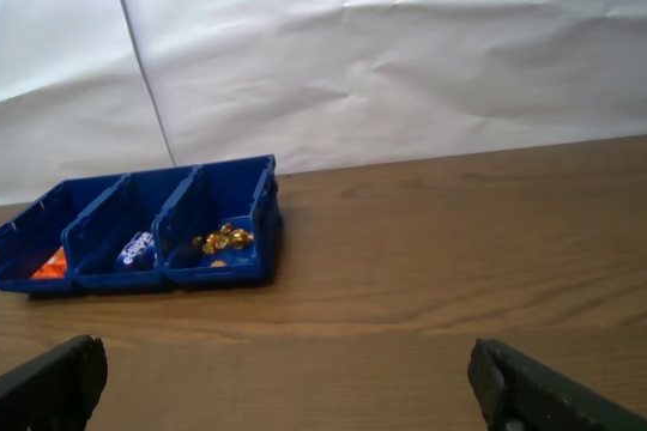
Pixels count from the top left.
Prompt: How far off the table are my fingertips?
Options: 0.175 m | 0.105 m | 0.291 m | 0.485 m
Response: 0.175 m

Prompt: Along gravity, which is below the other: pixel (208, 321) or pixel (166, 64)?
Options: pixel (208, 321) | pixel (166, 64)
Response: pixel (208, 321)

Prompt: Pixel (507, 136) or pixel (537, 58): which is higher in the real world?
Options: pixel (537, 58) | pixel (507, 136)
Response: pixel (537, 58)

